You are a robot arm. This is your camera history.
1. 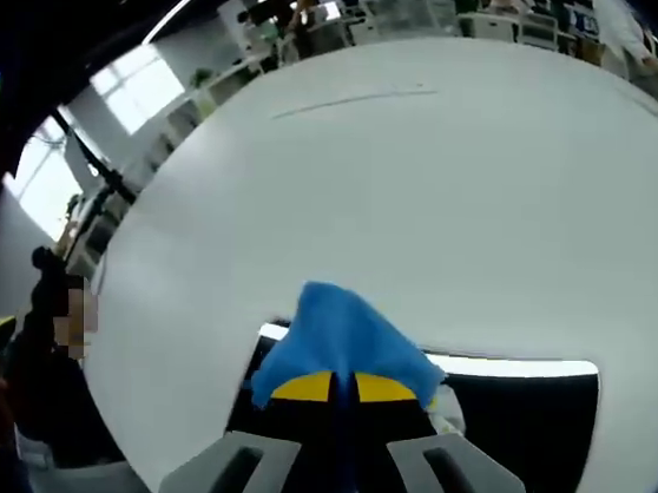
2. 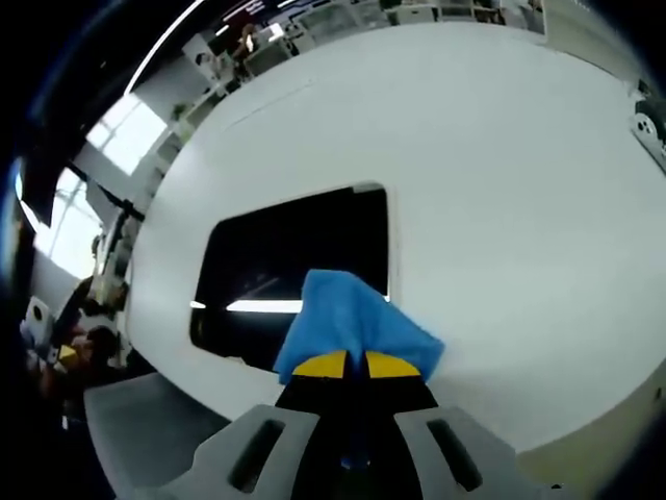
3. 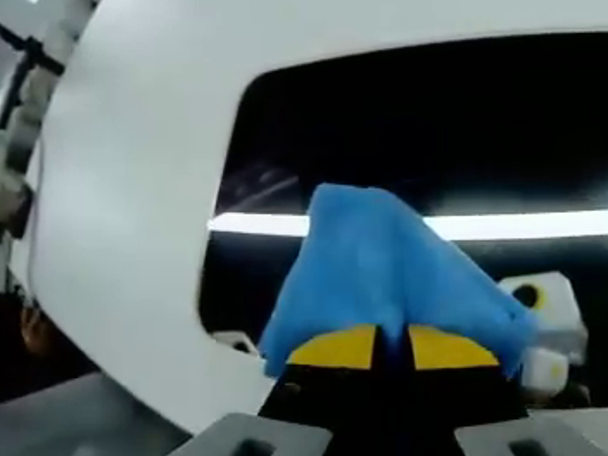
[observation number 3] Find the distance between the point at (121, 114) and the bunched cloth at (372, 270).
326 mm
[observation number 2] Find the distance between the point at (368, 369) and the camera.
91 mm
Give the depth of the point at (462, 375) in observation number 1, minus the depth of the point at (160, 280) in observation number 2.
-189 mm
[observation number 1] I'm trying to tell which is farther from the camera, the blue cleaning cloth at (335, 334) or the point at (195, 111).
the point at (195, 111)
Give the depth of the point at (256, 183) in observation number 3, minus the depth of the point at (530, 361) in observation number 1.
99 mm
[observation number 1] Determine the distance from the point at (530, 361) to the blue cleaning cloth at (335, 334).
113 mm
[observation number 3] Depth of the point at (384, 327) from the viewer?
111 mm
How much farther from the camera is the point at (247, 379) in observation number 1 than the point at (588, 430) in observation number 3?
58 mm
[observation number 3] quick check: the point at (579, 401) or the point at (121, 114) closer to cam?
the point at (579, 401)
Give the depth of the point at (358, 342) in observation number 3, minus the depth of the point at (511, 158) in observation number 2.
-41 mm
